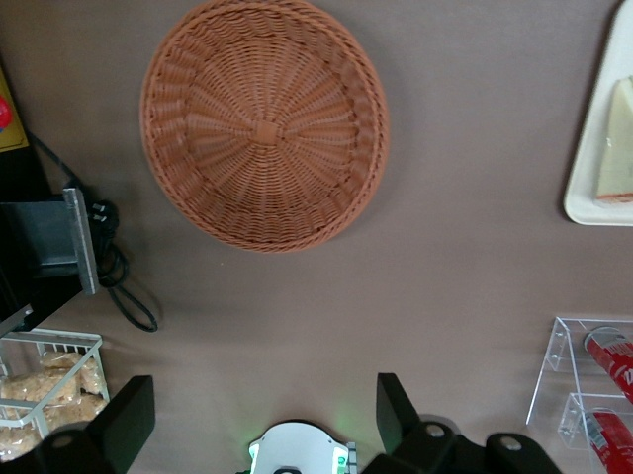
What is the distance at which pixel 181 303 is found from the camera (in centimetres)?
62.2

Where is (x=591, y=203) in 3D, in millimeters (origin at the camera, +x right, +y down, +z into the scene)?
(348, -49, 486)

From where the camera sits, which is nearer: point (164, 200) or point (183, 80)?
point (183, 80)

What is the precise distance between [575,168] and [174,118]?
1.644ft

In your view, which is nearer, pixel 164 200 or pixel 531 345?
pixel 164 200

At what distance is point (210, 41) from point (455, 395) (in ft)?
2.08

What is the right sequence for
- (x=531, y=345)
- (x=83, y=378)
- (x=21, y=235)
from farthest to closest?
(x=83, y=378)
(x=531, y=345)
(x=21, y=235)

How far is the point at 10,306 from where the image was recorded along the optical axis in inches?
19.15

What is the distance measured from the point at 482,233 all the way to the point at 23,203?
60.5 centimetres

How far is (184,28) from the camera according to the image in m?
0.40

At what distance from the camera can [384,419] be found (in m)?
0.13

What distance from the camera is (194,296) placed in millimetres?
613

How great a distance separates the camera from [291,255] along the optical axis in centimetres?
56.5

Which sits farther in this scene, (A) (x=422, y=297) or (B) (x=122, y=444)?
(A) (x=422, y=297)

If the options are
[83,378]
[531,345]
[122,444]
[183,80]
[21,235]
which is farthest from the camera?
[83,378]

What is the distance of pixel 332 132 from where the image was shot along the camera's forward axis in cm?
47.1

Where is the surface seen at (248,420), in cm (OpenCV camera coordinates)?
(-13.2, 33.4, 71.4)

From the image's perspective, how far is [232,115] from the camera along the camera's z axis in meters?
0.47

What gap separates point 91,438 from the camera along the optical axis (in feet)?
0.35

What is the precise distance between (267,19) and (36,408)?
0.58m

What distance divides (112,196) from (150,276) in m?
0.14

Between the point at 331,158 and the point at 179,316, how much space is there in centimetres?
36.8

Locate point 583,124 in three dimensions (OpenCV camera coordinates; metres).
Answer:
(0.315, -0.140, 0.455)
